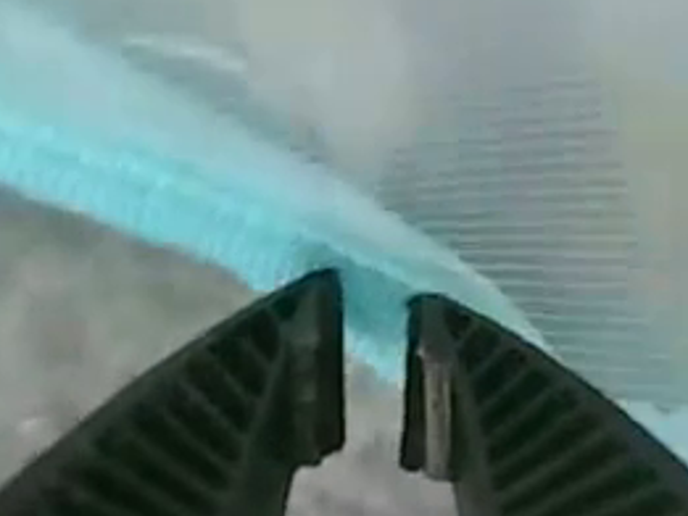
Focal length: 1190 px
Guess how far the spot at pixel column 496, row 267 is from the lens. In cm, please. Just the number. 12.8
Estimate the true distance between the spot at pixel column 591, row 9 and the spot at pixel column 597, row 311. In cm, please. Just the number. 3.6
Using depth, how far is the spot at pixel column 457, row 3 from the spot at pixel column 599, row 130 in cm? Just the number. 2.0
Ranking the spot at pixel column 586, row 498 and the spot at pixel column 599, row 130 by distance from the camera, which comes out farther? spot at pixel column 599, row 130
